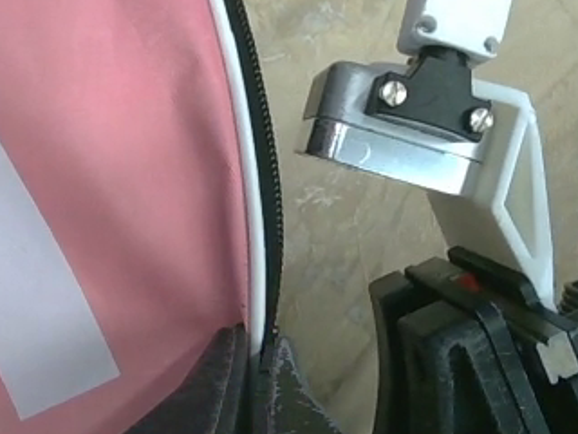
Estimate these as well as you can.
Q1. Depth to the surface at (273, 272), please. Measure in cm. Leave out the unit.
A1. 13.0

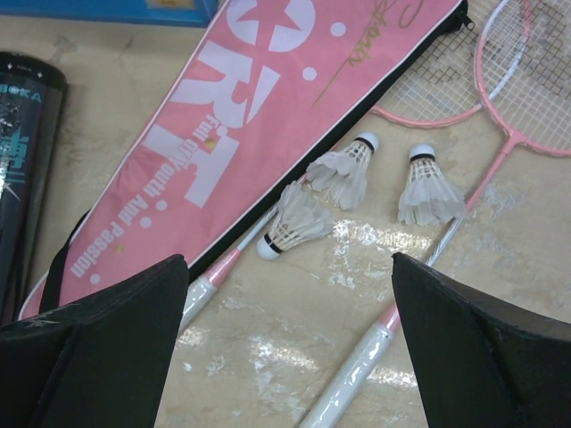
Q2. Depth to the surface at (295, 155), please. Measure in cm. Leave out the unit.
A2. 37.5

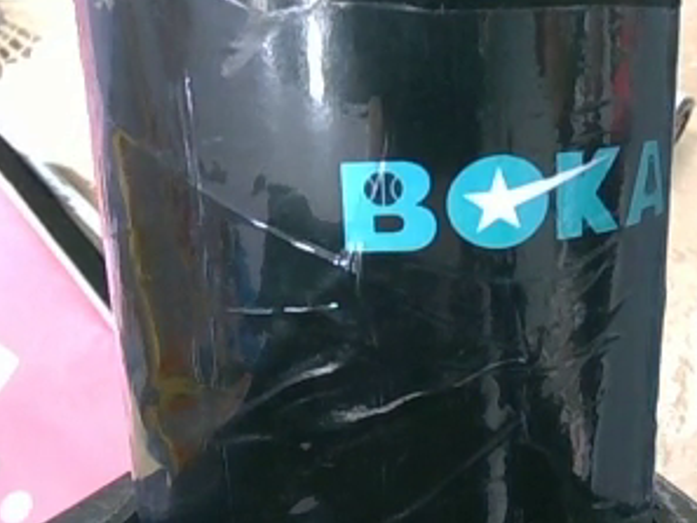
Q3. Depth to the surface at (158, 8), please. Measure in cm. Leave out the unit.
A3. 8.4

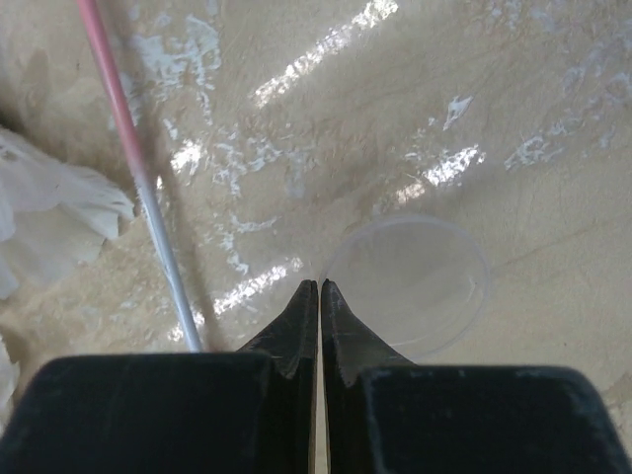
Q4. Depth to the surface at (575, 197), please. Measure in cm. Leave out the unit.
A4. 16.9

